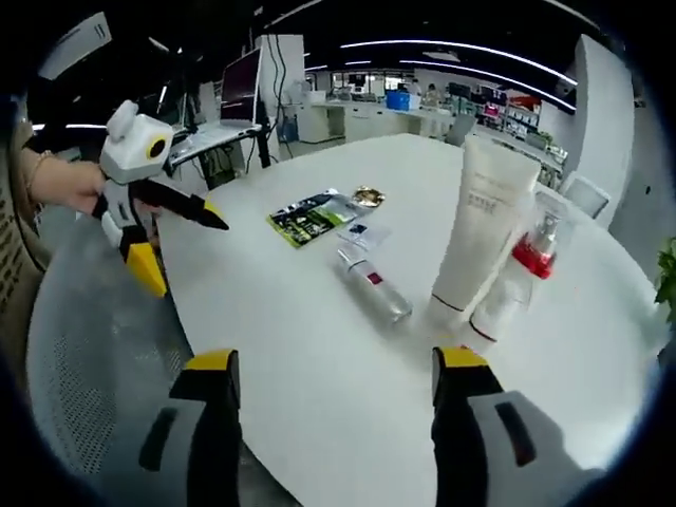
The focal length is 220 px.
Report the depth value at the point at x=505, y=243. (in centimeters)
Approx. 13.4 centimeters.
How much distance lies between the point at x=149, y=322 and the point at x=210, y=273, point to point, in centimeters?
Approx. 12.1 centimeters.
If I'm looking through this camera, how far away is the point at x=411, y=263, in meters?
Approx. 0.289 meters.
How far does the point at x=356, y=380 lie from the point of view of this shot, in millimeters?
Approx. 177 millimeters.
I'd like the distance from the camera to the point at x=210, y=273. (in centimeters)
Approx. 28.3 centimeters.
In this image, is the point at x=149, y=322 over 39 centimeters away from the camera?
Nope.
